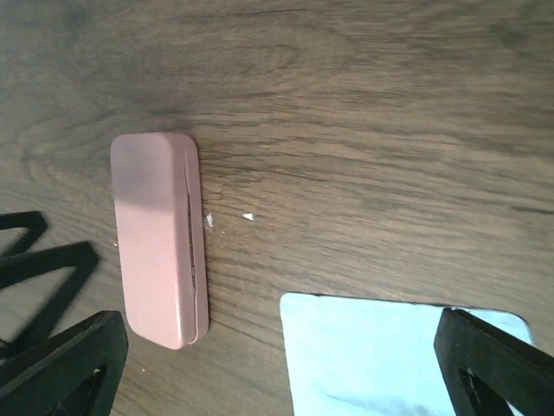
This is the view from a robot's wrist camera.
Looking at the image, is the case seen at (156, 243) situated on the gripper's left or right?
left

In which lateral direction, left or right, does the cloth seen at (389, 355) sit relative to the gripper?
right

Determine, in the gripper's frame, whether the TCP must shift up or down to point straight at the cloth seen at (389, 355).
down

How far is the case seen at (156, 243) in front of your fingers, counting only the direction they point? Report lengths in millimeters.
140 mm

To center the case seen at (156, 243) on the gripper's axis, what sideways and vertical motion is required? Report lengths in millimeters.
left: 91 mm and down: 56 mm

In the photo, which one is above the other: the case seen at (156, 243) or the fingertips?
the case seen at (156, 243)

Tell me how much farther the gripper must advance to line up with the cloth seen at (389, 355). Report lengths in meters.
0.074 m

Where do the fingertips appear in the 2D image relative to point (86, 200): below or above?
below

